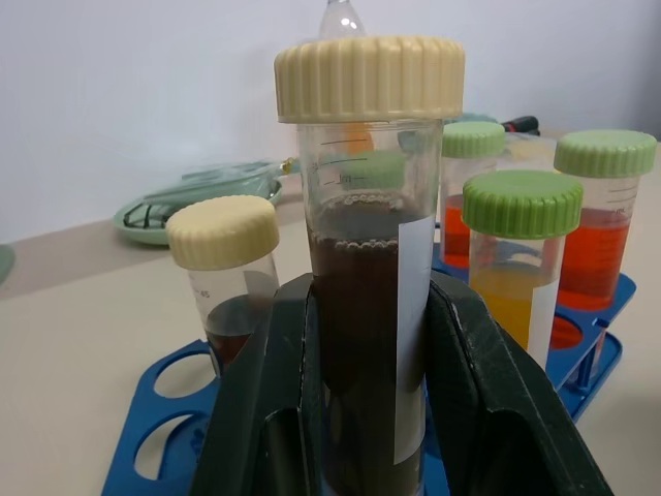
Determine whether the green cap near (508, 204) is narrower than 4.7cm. Yes
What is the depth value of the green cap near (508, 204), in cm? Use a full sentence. From the viewpoint of this photo, the green cap near (508, 204) is 11.8cm away.
